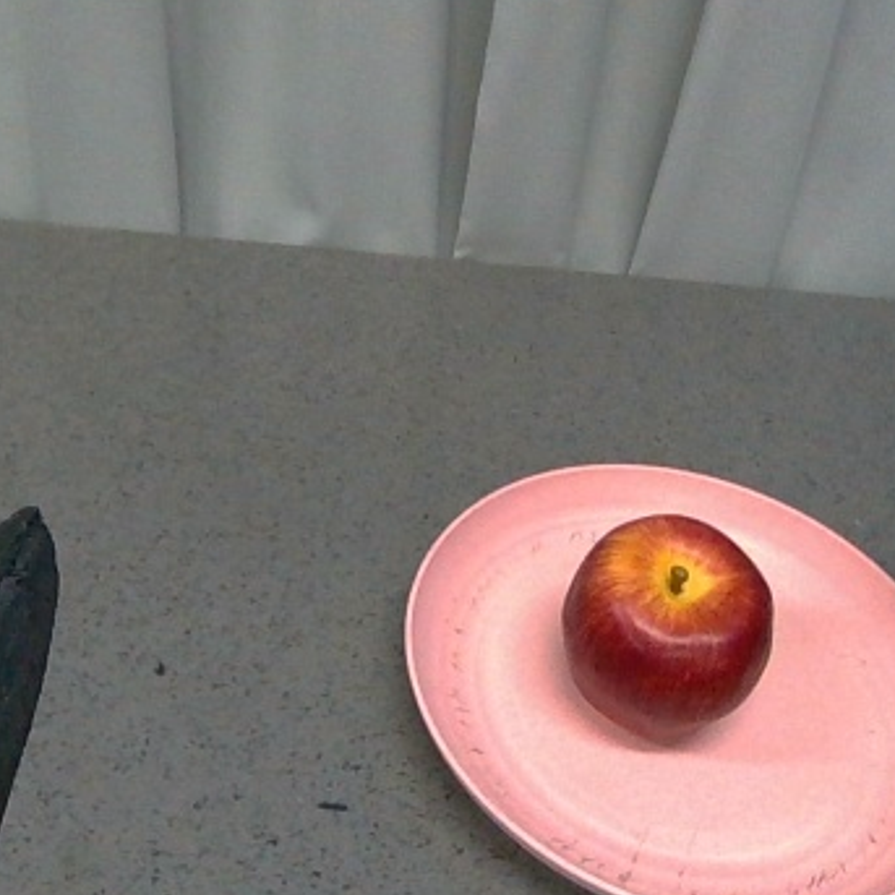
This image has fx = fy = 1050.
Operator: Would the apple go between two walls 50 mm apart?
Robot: Nope
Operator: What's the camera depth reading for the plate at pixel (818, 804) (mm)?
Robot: 391 mm
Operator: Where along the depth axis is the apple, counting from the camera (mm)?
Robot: 378 mm
